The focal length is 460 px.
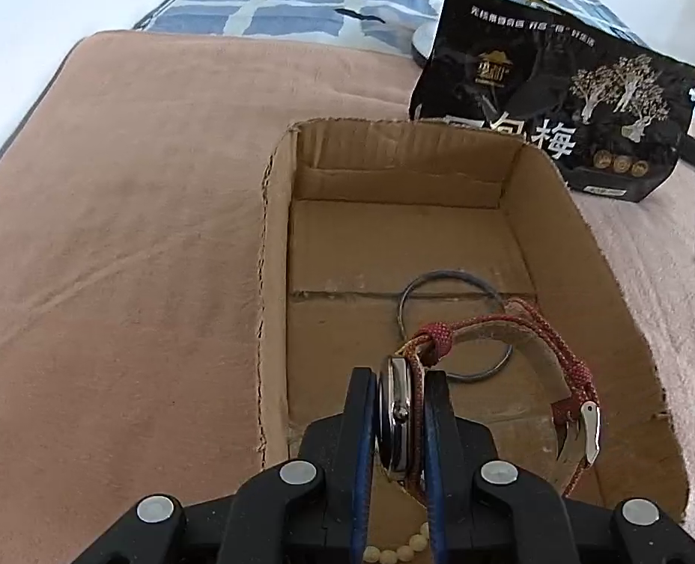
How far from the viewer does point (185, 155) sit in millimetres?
329

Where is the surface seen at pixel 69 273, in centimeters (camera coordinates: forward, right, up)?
(25.3, -17.6, 0.4)

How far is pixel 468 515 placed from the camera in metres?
0.070

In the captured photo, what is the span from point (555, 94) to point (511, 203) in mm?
97

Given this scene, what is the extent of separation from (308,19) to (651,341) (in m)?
0.557

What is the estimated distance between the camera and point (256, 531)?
6.5 centimetres

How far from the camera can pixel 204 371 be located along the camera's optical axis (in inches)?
9.01

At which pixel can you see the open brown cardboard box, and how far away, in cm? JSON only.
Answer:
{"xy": [381, 237], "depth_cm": 29.4}

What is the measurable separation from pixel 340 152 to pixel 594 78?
8.02 inches

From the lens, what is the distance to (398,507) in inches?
7.40

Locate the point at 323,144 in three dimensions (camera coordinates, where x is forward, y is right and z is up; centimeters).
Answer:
(28.3, -1.6, 8.6)

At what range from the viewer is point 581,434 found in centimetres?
10.4

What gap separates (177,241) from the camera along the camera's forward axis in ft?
0.913

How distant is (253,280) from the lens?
26.7 cm

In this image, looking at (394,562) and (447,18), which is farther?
(447,18)

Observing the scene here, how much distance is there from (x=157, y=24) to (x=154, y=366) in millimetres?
523

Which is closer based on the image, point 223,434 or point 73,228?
point 223,434

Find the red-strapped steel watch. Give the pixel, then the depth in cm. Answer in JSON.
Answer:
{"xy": [397, 415], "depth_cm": 10.4}

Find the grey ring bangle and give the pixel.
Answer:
(404, 297)
